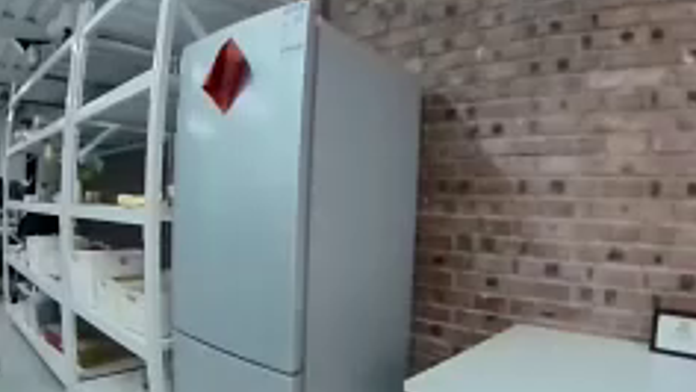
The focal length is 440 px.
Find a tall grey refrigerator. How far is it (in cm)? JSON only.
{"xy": [299, 128], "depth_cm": 95.2}
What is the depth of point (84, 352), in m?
2.07
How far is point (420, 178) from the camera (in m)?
1.48
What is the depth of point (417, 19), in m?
1.50
